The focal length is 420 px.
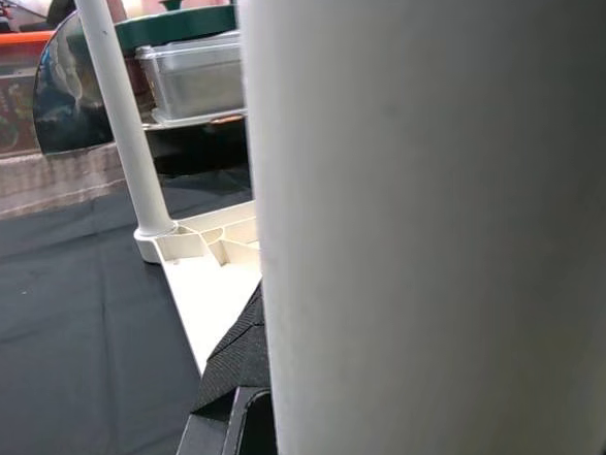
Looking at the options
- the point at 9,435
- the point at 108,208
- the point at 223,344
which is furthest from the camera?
the point at 108,208

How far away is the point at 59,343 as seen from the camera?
429 millimetres

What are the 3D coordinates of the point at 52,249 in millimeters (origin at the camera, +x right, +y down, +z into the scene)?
(-359, 31, 605)

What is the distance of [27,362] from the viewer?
0.407m

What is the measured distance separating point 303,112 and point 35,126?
125.1 cm

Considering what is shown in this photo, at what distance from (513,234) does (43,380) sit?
17.68 inches

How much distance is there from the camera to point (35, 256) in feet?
1.940

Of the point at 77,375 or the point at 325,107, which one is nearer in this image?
the point at 325,107

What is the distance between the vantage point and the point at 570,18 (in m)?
0.033

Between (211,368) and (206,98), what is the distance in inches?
33.72

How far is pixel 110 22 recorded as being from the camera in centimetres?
44.7

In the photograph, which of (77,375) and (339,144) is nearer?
(339,144)

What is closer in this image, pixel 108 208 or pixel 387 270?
pixel 387 270

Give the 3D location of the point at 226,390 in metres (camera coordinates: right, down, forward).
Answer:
(-0.012, 0.026, 0.068)

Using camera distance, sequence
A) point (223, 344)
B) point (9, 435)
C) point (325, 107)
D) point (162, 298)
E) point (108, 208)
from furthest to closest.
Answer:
1. point (108, 208)
2. point (162, 298)
3. point (9, 435)
4. point (223, 344)
5. point (325, 107)

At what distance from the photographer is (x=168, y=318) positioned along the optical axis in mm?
449

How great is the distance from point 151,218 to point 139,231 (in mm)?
28

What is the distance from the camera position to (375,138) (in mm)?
38

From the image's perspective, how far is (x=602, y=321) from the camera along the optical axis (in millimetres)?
44

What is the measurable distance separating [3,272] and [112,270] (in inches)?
5.88

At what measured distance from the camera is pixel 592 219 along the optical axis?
0.039m

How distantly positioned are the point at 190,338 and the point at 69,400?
11.2cm

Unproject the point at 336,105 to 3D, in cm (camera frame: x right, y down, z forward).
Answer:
(0.3, -1.1, 3.8)
